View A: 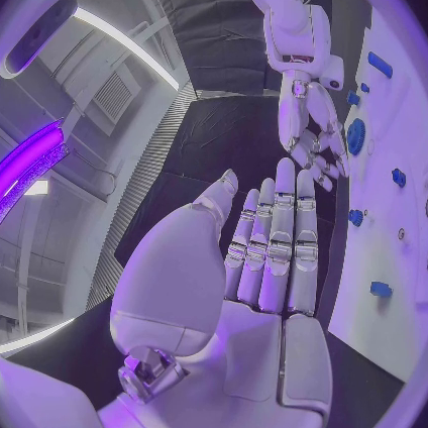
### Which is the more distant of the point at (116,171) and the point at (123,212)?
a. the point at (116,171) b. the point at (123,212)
a

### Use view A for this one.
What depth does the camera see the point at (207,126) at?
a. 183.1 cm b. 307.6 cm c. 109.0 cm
c

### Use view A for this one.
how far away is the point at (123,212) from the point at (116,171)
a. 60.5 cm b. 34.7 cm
a

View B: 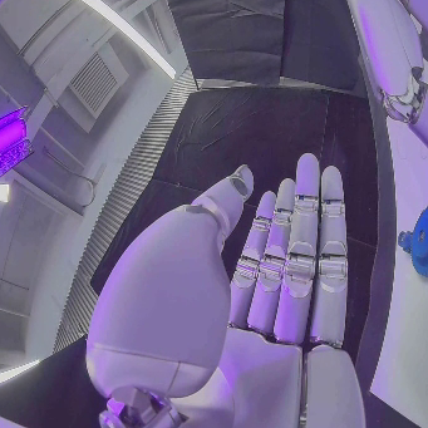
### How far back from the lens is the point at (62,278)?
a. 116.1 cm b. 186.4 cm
a

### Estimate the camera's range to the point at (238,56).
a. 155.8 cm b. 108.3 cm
b

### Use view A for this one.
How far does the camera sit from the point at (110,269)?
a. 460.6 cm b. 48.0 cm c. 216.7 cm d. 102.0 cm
d

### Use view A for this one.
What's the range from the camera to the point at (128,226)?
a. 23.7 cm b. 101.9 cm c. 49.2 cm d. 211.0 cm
b

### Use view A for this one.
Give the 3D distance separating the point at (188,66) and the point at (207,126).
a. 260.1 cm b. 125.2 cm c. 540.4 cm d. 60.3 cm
d

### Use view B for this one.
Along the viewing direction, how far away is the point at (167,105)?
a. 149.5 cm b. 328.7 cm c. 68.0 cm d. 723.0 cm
a

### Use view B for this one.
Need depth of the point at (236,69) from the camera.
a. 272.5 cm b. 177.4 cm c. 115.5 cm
c

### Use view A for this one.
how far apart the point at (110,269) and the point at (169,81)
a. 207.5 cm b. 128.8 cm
a

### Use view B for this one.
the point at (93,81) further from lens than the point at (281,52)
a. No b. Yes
b

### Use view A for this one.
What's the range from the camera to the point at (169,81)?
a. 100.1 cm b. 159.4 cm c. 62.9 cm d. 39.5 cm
b

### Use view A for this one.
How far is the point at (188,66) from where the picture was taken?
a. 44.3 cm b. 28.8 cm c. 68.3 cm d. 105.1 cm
d

